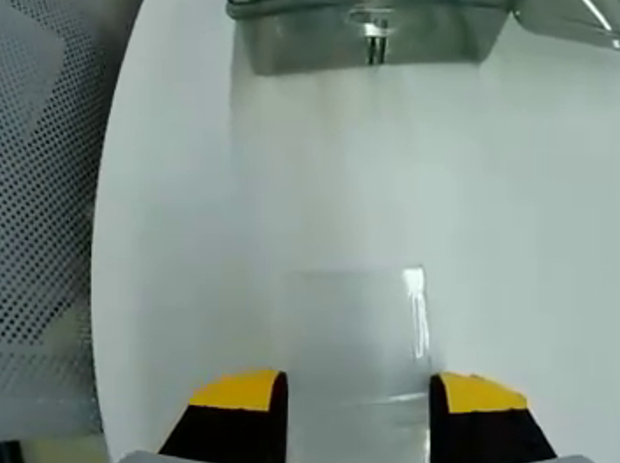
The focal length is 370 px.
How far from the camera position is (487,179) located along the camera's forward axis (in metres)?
0.136

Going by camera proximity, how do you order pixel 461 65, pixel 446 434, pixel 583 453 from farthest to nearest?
pixel 461 65
pixel 583 453
pixel 446 434

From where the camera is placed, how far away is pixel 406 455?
0.372 ft

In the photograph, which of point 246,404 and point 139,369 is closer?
point 246,404

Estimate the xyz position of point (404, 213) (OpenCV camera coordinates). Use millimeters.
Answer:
(36, -7, 136)

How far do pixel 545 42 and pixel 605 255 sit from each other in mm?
118

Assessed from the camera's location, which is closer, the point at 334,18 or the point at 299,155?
the point at 334,18

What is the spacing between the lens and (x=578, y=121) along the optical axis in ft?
0.452

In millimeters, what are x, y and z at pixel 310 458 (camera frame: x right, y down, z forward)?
(-3, 83, 117)

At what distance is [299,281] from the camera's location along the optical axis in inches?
5.29

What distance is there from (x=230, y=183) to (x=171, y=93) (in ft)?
0.202

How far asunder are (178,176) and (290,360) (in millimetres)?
88

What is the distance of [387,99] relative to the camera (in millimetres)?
150

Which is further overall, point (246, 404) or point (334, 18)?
point (334, 18)

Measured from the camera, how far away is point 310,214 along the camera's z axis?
0.140 metres

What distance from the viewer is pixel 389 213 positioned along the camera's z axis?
0.137 m

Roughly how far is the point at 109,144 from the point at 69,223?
0.141 ft

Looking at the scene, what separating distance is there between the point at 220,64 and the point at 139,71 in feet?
0.160

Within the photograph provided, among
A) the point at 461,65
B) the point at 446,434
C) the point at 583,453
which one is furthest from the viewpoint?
the point at 461,65

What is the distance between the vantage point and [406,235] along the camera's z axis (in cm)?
13.4

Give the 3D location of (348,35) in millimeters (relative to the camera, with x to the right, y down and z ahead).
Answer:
(14, -77, 132)

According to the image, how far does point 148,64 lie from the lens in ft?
0.563

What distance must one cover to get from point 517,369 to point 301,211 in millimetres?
102
